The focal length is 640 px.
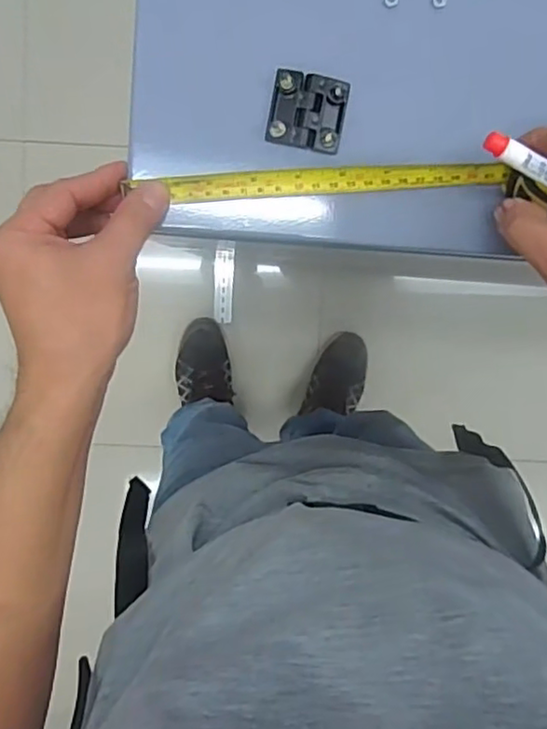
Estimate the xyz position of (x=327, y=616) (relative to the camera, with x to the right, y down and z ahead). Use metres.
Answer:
(0.023, 0.107, 0.278)

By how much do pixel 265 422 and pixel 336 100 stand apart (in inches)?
39.70

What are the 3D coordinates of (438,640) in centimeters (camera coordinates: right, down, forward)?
(6.5, 10.8, 25.9)

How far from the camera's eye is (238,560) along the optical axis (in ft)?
1.09

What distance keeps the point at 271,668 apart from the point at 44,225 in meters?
0.23

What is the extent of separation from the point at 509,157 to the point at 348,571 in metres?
0.20

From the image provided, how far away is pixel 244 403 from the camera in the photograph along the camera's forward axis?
4.311 feet

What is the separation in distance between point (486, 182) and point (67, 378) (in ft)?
0.83

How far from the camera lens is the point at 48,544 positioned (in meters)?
0.32

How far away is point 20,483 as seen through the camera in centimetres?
30.2

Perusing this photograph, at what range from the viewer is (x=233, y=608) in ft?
0.97

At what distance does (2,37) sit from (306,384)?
1186 mm

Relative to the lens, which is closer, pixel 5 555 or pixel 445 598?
pixel 445 598

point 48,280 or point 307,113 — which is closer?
point 48,280

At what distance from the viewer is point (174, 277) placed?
1227mm

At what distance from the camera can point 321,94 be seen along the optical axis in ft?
1.14

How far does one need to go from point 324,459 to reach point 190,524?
0.12 meters

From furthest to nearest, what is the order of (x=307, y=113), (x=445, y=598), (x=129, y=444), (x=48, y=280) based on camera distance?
(x=129, y=444) > (x=307, y=113) > (x=48, y=280) > (x=445, y=598)

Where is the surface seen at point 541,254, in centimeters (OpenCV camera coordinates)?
(13.1, -5.4, 31.3)

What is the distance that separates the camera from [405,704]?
9.62 inches

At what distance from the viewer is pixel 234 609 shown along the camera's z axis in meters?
0.30

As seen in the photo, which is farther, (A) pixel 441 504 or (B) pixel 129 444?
(B) pixel 129 444

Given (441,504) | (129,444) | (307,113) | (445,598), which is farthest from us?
(129,444)
